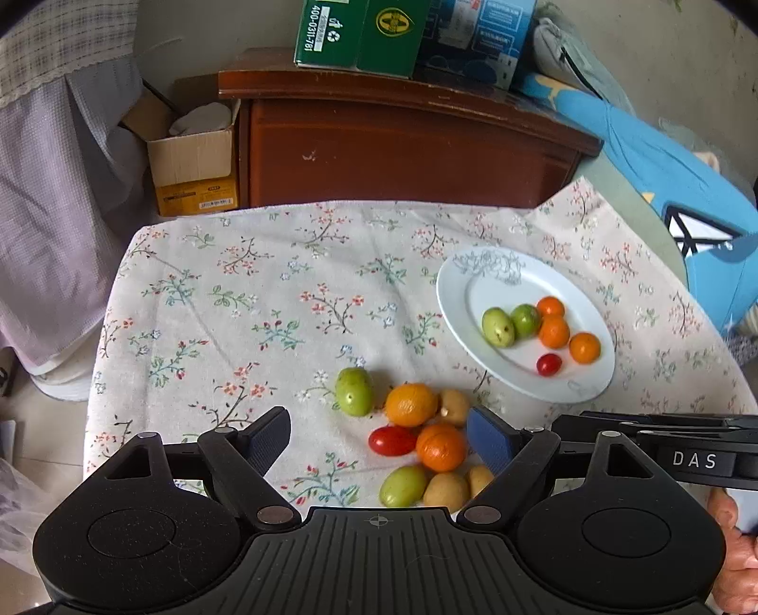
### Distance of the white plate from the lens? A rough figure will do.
The camera is 35cm from the white plate.

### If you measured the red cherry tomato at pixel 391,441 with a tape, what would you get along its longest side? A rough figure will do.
It comes to about 3cm.

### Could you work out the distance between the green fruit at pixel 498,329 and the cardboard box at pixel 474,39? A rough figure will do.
Around 50cm.

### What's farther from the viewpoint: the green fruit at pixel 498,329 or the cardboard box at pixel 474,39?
The cardboard box is further away.

